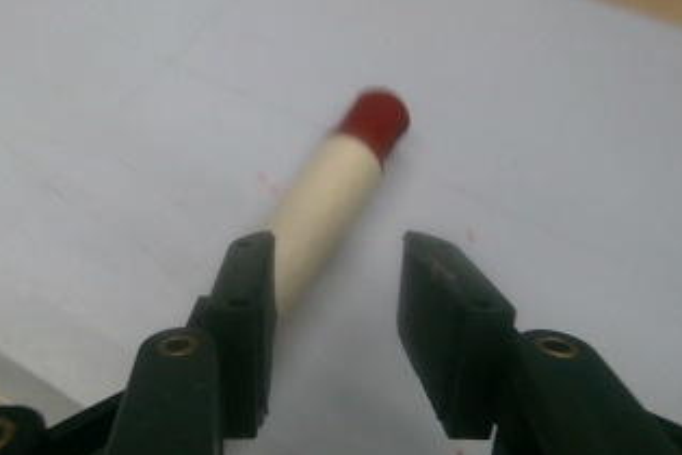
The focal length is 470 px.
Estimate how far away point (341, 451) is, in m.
0.13
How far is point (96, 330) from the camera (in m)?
0.14
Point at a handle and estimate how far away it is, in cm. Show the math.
Location: (325, 211)
Edges: (298, 178), (354, 218)
Span in pixels = √((354 − 298)² + (218 − 178)²) = 69 px
Actual span ≈ 2.2 cm
Depth = focal length × actual span / span in pixels = 470 × 2.2 / 69 = 15.0 cm
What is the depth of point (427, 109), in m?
0.19
